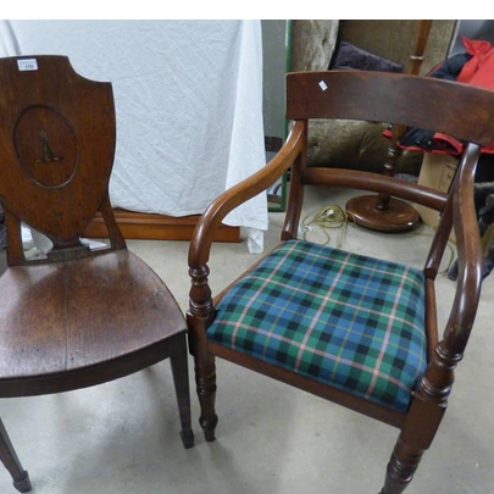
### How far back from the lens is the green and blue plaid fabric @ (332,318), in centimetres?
Estimated at 99.6 centimetres.

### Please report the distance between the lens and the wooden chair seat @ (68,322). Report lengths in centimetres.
Estimated at 103.2 centimetres.

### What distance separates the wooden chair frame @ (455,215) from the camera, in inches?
I'd estimate 37.2 inches.

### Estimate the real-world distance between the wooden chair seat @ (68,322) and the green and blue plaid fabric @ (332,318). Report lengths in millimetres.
The distance is about 497 millimetres.

